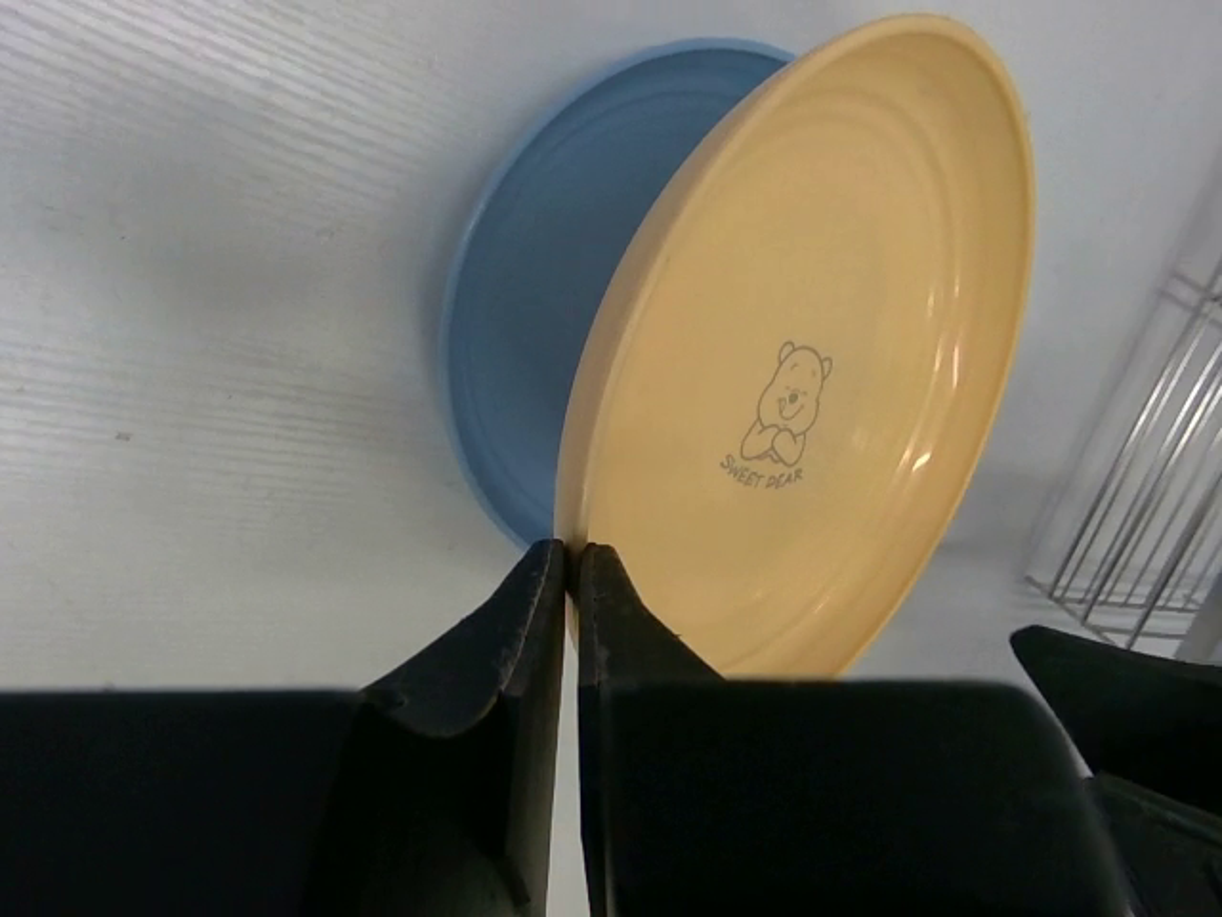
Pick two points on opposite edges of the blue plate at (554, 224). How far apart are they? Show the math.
Real span ≈ 15.6 cm
Edge pixels: (464, 466), (679, 42)
Apparent span = √((679 − 464)² + (466 − 42)²) = 475 px
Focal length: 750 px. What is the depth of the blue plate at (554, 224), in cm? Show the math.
Depth = focal length × real span ÷ apparent span = 750 × 15.6 ÷ 475 = 24.6 cm
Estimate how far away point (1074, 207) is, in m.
0.37
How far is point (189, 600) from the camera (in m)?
0.24
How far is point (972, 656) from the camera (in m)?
0.48
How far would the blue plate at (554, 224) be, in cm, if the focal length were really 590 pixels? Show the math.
Depth = focal length × real span ÷ apparent span = 590 × 15.6 ÷ 475 = 19.4 cm
